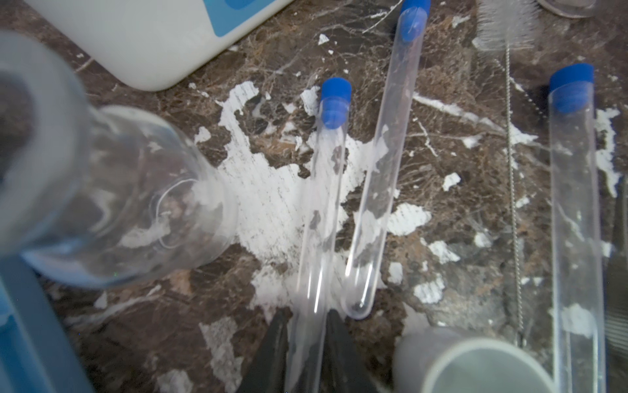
the marble at (x=458, y=102) camera range	5 in
the point at (x=219, y=337) range from camera	4 in
depth to the point at (x=133, y=309)	4 in
the point at (x=426, y=103) ↔ the point at (x=219, y=337) distance	6 in
the point at (x=375, y=21) distance from lens	5 in
the point at (x=415, y=377) camera depth	3 in
the point at (x=426, y=103) depth from viewpoint	5 in
lens-to-point at (x=565, y=280) distance	4 in
